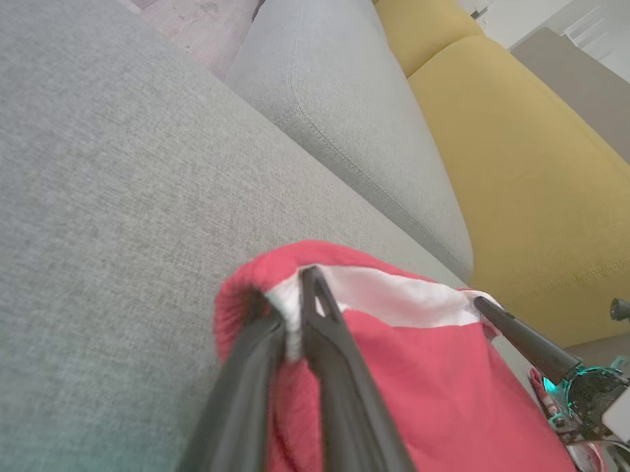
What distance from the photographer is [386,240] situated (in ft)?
1.014

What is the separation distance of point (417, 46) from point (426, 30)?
0.347 feet

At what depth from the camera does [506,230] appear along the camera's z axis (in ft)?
2.459

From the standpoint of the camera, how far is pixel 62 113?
4.76 inches

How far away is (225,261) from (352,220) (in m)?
0.148

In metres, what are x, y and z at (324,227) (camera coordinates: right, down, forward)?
(0.006, -0.006, 0.224)

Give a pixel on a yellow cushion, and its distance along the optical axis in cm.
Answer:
[527, 164], 80.3 cm

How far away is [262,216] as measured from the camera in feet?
0.586

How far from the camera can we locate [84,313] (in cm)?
9.3

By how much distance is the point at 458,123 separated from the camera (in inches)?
41.86

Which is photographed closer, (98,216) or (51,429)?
(51,429)

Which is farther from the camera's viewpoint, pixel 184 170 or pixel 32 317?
pixel 184 170

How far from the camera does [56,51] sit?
0.136 m

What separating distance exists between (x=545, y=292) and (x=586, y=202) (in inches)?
7.85

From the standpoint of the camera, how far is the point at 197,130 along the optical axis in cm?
17.9

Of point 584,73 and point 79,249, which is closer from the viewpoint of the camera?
point 79,249

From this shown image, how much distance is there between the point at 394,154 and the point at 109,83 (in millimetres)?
473

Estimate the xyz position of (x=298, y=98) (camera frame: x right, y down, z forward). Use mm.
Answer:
(-22, -186, 443)
